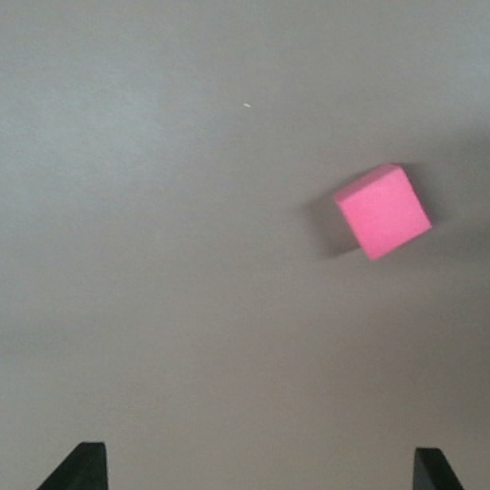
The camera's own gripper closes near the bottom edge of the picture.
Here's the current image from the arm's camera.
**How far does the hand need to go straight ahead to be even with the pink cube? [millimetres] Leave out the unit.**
288

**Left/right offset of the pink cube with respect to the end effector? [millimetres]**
83 right

